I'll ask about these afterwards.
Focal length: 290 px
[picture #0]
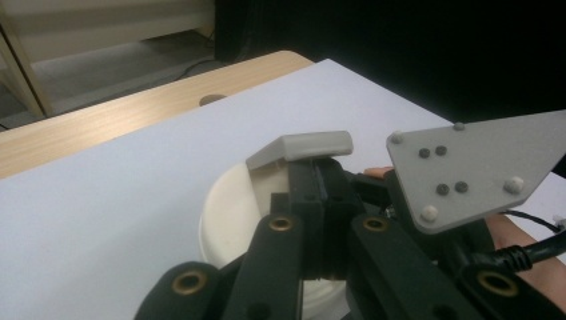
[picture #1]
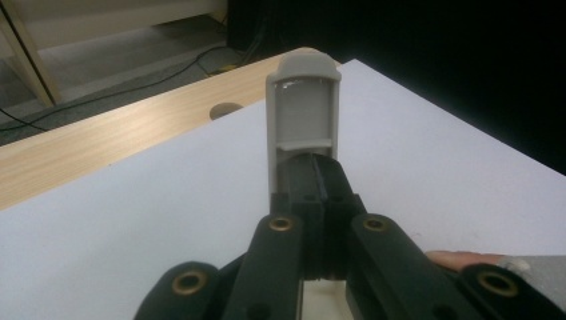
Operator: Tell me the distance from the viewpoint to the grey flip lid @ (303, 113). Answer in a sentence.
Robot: The grey flip lid @ (303, 113) is at a depth of 0.121 m.
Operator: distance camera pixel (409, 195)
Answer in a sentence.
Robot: The camera's distance to pixel (409, 195) comes out to 0.304 m.
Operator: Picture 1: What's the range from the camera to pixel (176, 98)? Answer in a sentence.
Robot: Measured from the camera, pixel (176, 98) is 0.389 m away.
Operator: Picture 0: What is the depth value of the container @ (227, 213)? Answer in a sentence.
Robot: The depth of the container @ (227, 213) is 0.137 m.
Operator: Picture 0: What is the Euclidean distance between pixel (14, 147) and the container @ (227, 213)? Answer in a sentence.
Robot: The distance separating pixel (14, 147) and the container @ (227, 213) is roughly 0.327 m.
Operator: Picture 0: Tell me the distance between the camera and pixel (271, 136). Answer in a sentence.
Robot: Relative to the camera, pixel (271, 136) sits at a depth of 0.365 m.
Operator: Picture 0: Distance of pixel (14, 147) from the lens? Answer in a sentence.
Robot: Looking through the camera, pixel (14, 147) is about 0.317 m away.
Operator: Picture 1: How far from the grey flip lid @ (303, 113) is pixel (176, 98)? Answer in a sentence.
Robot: Measured point to point, pixel (176, 98) and the grey flip lid @ (303, 113) are 0.315 m apart.
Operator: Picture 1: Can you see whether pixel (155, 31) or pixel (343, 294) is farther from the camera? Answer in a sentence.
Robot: Measured from the camera, the farther of pixel (155, 31) and pixel (343, 294) is pixel (155, 31).
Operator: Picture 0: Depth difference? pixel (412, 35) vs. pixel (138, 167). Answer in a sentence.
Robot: The extra depth of pixel (412, 35) over pixel (138, 167) is 0.407 m.
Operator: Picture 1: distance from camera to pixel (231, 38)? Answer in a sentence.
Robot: Looking through the camera, pixel (231, 38) is about 1.685 m away.
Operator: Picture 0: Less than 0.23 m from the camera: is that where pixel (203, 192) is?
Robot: No
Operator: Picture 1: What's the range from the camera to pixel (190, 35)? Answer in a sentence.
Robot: Pixel (190, 35) sits 1.850 m from the camera.
